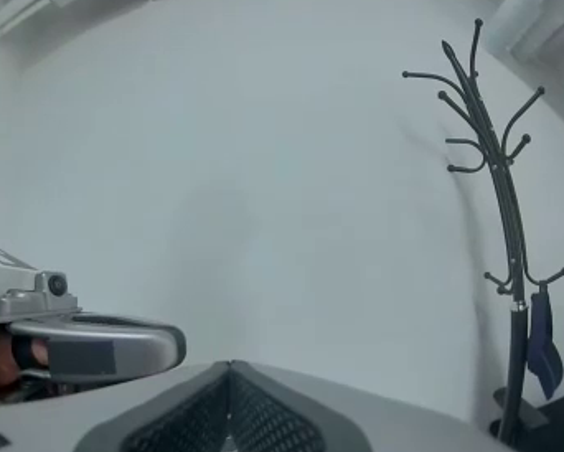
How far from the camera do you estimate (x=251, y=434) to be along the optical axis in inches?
3.14

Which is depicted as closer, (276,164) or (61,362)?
(61,362)

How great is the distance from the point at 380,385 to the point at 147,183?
110.2cm

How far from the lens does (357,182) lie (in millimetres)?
849

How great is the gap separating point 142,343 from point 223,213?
2.406 feet

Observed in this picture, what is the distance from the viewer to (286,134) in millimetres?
870

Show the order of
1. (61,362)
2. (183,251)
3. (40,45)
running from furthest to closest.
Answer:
(40,45) > (183,251) > (61,362)

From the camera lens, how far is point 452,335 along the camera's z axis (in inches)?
30.84

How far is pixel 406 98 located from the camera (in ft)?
2.925

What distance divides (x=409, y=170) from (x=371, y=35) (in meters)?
0.619

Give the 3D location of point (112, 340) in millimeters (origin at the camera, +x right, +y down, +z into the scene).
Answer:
(-84, 59, 101)

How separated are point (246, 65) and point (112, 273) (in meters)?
0.974

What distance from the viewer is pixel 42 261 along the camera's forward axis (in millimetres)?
747

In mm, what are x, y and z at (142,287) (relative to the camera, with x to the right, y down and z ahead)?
(-484, 219, 767)

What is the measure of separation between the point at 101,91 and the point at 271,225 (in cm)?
103.9

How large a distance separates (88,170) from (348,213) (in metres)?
1.035

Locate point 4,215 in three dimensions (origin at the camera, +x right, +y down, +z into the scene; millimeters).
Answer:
(-1351, -78, 766)

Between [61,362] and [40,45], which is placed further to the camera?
[40,45]

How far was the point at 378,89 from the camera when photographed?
0.898 m

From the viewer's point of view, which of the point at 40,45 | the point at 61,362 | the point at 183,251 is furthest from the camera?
the point at 40,45

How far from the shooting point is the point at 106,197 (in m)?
0.816

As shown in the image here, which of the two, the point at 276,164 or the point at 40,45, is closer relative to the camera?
the point at 276,164

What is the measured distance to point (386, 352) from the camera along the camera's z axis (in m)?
0.780
